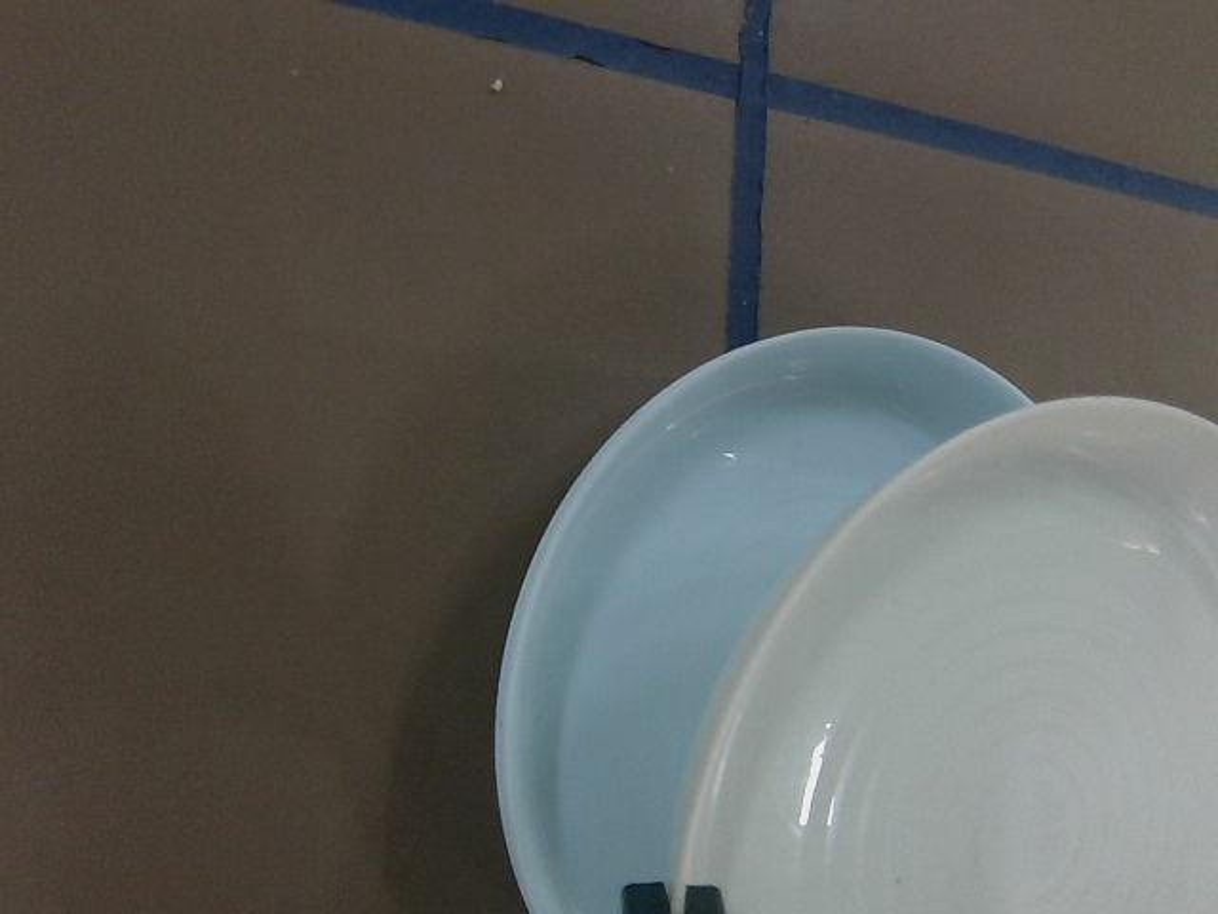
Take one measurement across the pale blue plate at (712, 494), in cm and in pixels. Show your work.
Actual size ≈ 14.5 cm
Opposite edges: (504, 830), (886, 331)
Apparent size = √((886 - 504)² + (830 - 331)²) = 628 px
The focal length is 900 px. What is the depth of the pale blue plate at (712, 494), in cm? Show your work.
Distance from the camera = focal length · actual size / apparent size = 900 · 14.5 / 628 = 20.8 cm
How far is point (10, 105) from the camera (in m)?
0.18
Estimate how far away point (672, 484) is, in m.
0.21
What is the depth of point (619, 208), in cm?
22.1
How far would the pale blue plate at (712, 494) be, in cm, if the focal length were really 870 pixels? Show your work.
Distance from the camera = focal length · actual size / apparent size = 870 · 14.5 / 628 = 20.1 cm
